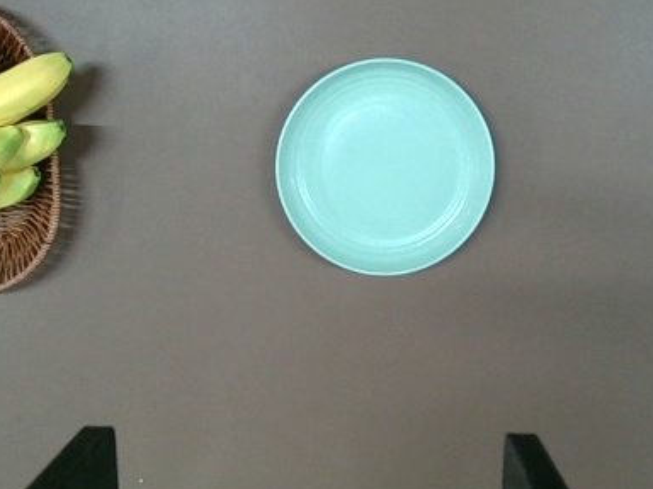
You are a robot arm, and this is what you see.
[request] How far off is the spot at (305, 321) from whoever took this picture in cm? Just the number.
[reply] 66.2
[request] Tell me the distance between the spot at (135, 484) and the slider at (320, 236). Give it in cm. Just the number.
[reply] not in this picture
